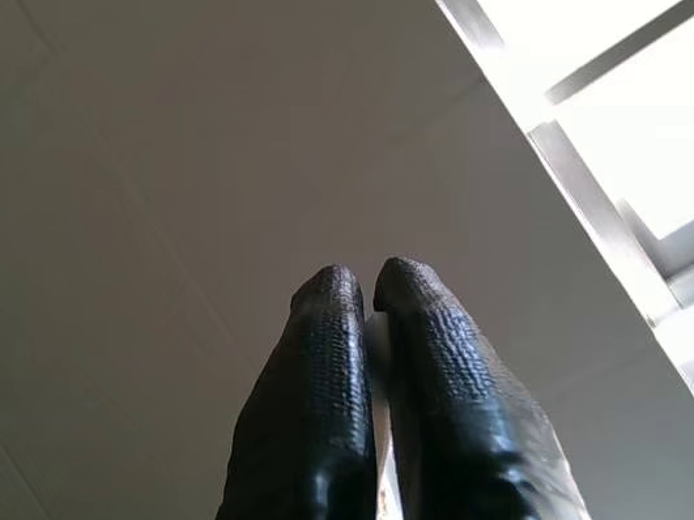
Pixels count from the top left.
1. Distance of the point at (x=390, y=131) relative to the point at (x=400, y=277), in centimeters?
around 26.7 centimeters
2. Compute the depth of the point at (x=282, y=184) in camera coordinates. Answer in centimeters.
around 36.0 centimeters
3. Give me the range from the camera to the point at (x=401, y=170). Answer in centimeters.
around 34.2 centimeters
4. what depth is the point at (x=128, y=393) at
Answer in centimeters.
around 41.8 centimeters
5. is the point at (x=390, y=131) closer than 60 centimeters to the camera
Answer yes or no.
yes
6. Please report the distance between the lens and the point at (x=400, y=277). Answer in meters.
around 0.088 meters
